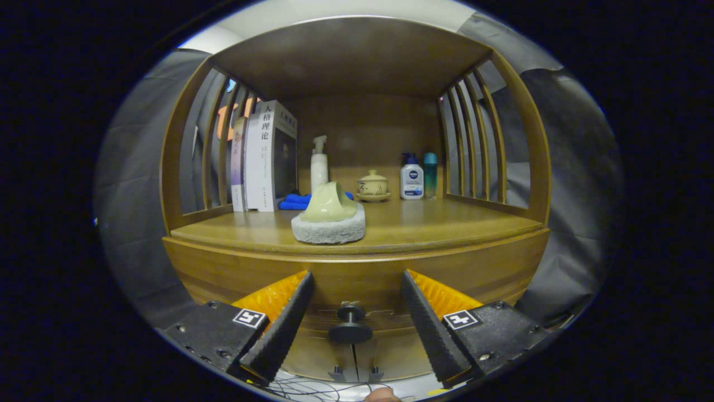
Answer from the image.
Q1. Find the distance between the desk seen at (446, 225) and the white lotion bottle seen at (411, 178).
A1. 10.7 in

Q2. How much farther from the viewer is the small lidded cup seen at (372, 184) than the desk seen at (446, 225)?
A2. 8.2 in

Q3. So how far away from us is the blue cloth seen at (295, 201) in this picture?
A3. 13.5 in

Q4. closer one? point (298, 127) / the dark round drawer knob seen at (350, 330)
A4. The dark round drawer knob seen at (350, 330)

Q5. Q: distance between the blue cloth seen at (295, 201) and point (352, 322)?
A5. 11.3 in

Q6. I want the one farther from the camera, point (352, 322) or the white lotion bottle seen at (411, 178).
A6. The white lotion bottle seen at (411, 178)

Q7. distance from camera to the white pump bottle seen at (318, 164)?
A7. 17.0 in

Q8. how far away is point (463, 223) from the camera in this shot
A8. 8.0 in

